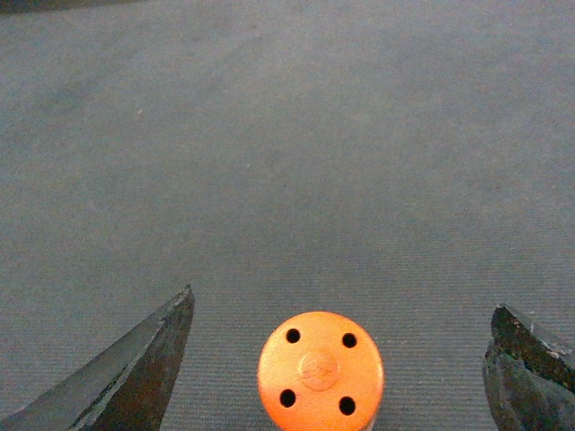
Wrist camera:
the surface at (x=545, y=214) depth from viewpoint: 26.6 cm.
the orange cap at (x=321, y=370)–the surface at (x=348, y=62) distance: 43.7 cm.
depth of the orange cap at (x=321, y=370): 12.9 cm.
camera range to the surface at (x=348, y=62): 47.2 cm.
